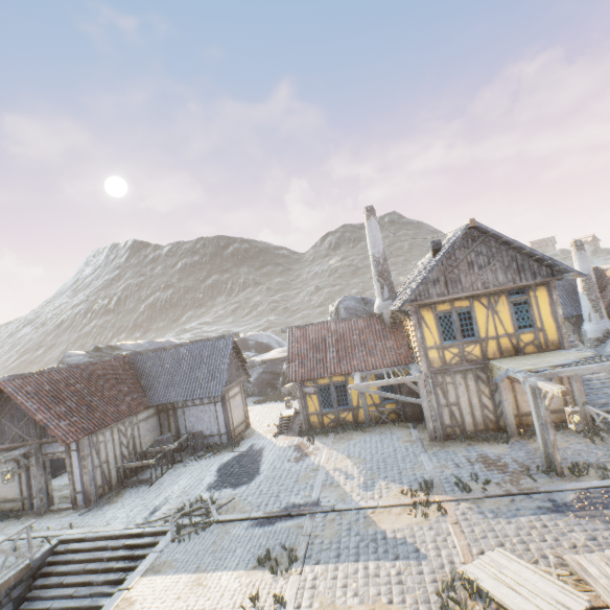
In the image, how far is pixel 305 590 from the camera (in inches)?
313

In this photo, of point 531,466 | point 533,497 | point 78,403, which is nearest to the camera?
point 533,497

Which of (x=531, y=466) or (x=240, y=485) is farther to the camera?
(x=240, y=485)

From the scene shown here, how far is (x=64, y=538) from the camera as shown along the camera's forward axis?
483 inches

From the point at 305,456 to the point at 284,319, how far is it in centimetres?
6075

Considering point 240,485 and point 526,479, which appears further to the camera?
point 240,485

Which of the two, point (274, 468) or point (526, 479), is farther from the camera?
point (274, 468)

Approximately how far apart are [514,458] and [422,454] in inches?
125

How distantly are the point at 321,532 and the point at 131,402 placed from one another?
42.1 feet

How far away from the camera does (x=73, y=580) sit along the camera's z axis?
11.1m

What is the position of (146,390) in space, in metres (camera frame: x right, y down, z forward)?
(-9.21, 4.98, 19.71)

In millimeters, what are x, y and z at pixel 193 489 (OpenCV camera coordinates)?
(-4656, 7745, 14311)

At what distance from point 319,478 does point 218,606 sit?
18.8 ft

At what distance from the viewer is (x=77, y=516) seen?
544 inches

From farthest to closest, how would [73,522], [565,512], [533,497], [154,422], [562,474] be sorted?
[154,422]
[73,522]
[562,474]
[533,497]
[565,512]

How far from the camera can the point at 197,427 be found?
19.3 metres

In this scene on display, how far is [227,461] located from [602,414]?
15.7m

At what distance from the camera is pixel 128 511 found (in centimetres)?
1346

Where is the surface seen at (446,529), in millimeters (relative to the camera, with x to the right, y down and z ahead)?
(3780, 5984, 9091)

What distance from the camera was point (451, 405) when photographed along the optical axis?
47.3 feet

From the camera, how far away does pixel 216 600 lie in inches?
324

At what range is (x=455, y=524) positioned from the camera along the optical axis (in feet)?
30.1

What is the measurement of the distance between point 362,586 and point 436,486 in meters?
4.55
